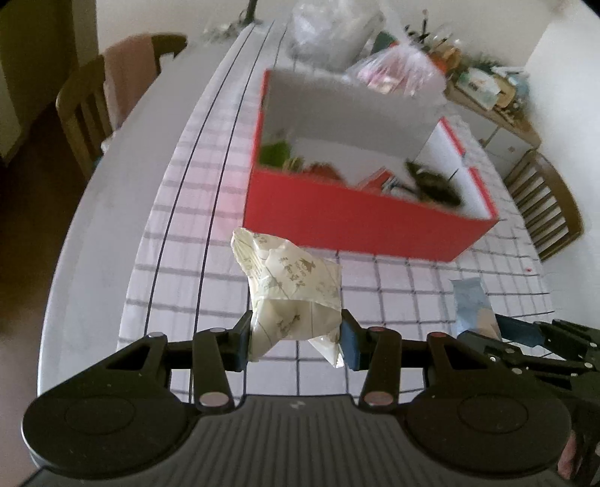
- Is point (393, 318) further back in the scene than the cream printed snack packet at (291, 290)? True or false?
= true
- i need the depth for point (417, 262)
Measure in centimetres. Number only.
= 34.0
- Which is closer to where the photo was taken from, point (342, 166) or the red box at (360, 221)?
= red box at (360, 221)
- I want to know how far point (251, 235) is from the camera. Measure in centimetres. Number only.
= 14.0
